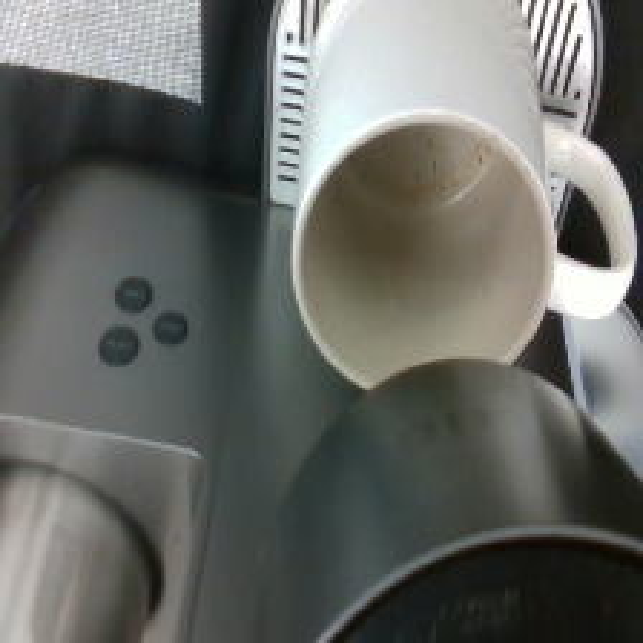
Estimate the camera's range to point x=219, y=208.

35.8 cm

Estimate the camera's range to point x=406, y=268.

32.3 cm

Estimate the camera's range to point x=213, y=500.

26.8 cm

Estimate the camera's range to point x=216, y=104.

36.0 cm

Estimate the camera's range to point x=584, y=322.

35.3 cm

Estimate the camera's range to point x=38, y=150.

38.4 cm

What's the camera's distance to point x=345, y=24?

28.4 cm

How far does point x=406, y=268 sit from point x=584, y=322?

9.7 cm

